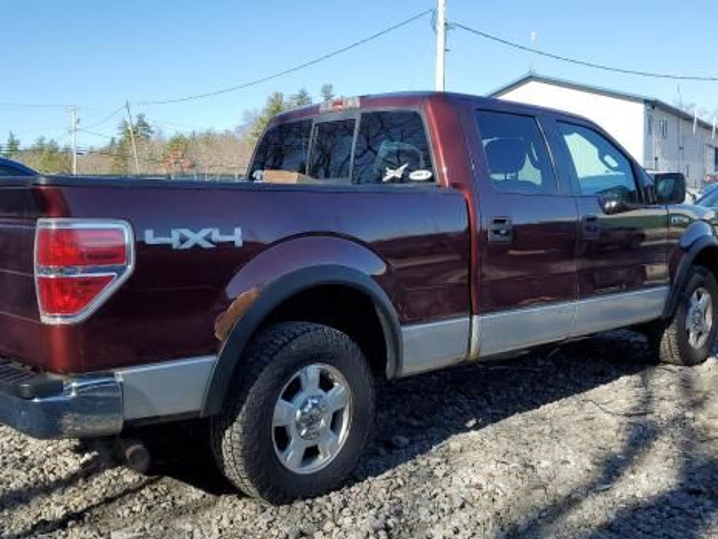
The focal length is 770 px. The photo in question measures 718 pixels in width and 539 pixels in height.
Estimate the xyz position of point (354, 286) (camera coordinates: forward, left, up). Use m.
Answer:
(3.52, 0.02, -0.08)

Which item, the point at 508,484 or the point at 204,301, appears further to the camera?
the point at 508,484

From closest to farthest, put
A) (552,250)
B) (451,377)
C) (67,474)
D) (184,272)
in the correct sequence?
(184,272), (67,474), (552,250), (451,377)

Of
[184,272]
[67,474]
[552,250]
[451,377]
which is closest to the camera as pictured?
[184,272]

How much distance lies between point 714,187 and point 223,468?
9759 mm

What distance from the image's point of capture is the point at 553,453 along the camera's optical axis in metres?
4.28

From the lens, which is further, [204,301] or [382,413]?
[382,413]

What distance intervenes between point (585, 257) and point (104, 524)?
3.28m

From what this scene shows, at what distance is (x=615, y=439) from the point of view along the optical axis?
4.55 metres

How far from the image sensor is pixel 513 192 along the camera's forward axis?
4.46 metres

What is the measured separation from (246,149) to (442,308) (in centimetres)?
6792

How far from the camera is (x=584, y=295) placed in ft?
16.3

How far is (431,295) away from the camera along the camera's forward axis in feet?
12.9

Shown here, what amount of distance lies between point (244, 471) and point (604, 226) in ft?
9.99

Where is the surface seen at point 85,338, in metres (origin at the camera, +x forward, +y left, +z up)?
(2.69, 0.98, -0.25)

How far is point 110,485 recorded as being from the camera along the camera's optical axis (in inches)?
144

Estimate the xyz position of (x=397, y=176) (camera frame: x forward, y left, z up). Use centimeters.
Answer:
(433, -21, 52)

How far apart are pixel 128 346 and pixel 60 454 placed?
1.57m

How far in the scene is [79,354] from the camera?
2.70m

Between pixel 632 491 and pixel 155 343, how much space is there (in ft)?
7.90

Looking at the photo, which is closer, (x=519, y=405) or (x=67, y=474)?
(x=67, y=474)

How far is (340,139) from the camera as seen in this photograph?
4701 millimetres

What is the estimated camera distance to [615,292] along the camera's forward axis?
5.28 metres
